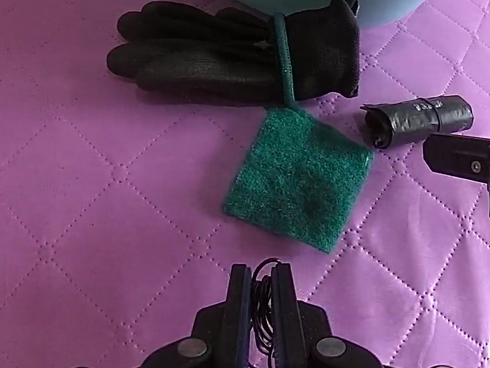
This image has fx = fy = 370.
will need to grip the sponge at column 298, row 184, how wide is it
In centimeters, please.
Maybe 6 cm.
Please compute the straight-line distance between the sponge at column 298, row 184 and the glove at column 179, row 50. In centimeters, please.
10 cm or so.
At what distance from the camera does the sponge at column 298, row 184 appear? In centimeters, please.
It's 20 cm away.
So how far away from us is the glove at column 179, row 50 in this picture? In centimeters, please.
The glove at column 179, row 50 sits about 20 cm away.
